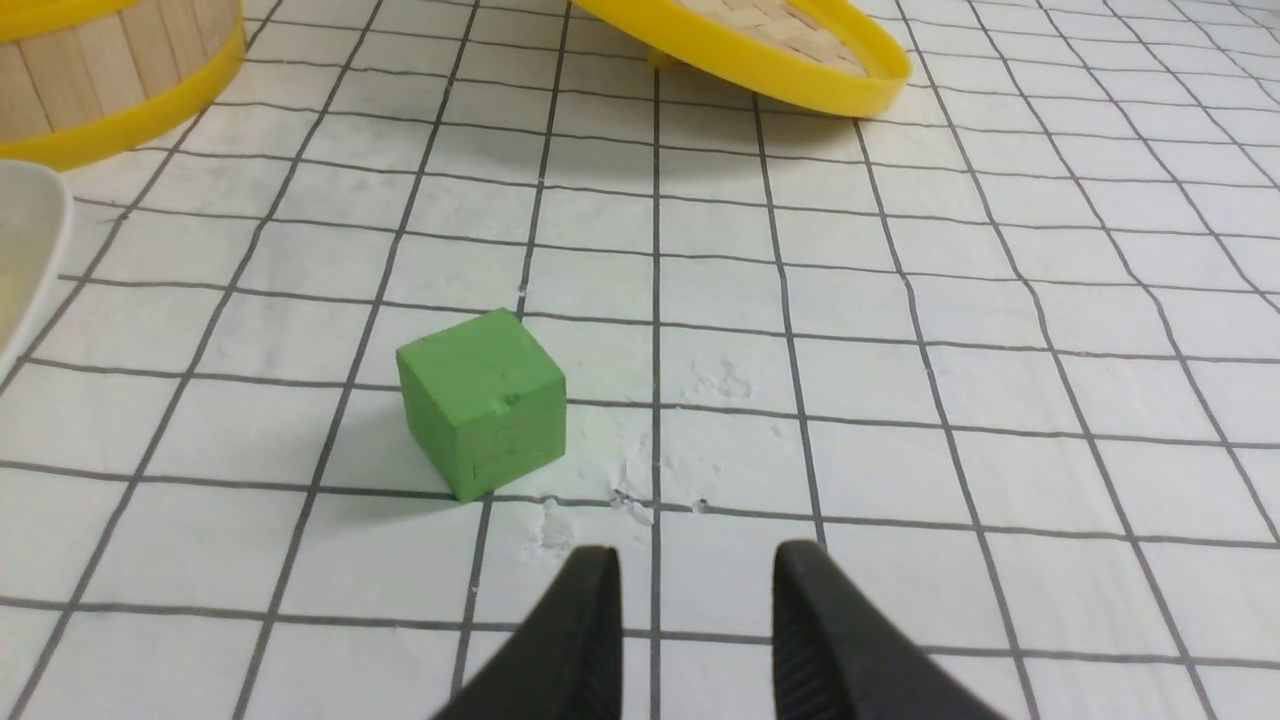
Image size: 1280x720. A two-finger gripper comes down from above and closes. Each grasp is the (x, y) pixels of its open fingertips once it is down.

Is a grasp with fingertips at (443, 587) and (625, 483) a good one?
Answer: No

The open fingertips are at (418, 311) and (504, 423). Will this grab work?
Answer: No

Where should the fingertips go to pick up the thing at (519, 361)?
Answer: [[393, 470], [568, 391]]

